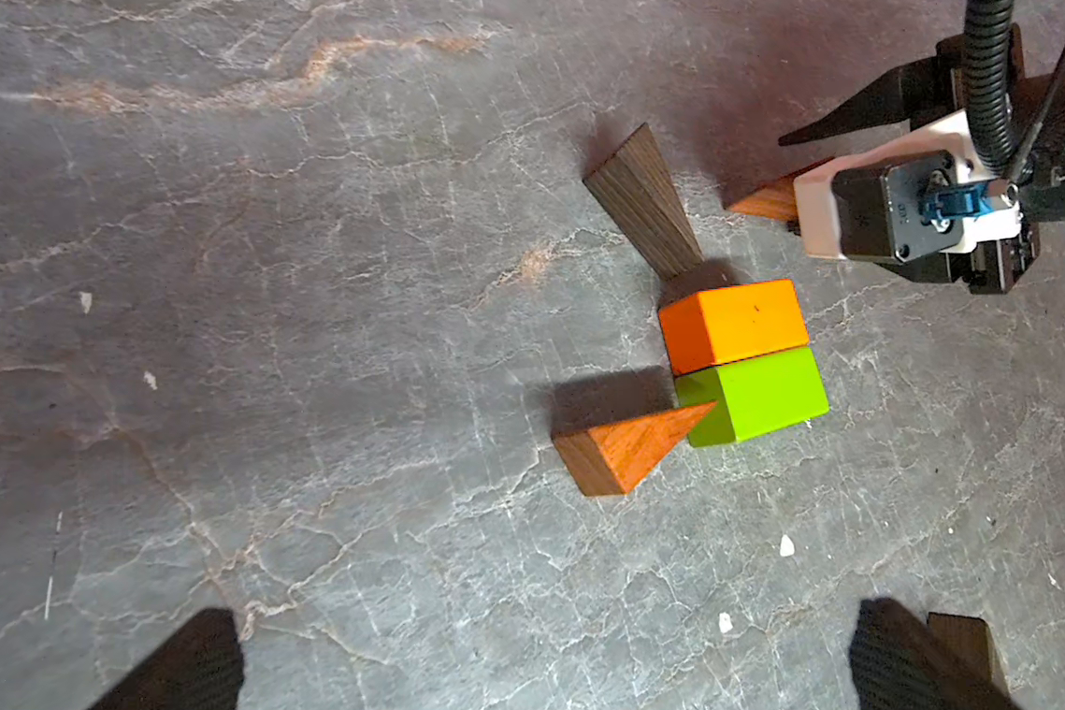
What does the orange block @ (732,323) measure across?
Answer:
3.0 centimetres
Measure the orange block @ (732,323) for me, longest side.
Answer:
6.6 centimetres
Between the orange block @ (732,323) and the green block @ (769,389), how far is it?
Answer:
3.1 centimetres
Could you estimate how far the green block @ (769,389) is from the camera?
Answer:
27.3 centimetres
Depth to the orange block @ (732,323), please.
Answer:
27.3 centimetres
